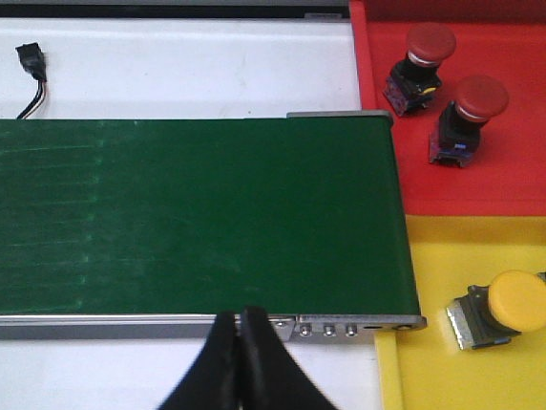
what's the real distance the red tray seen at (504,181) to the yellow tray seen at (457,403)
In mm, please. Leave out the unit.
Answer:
191
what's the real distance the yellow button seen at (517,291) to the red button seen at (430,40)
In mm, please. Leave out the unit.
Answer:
204
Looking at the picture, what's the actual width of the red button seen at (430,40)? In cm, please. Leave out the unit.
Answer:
3.7
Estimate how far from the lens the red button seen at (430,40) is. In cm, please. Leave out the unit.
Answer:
37.3
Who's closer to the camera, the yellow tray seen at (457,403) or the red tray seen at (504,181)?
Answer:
yellow tray
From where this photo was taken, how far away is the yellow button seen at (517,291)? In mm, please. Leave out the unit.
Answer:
287
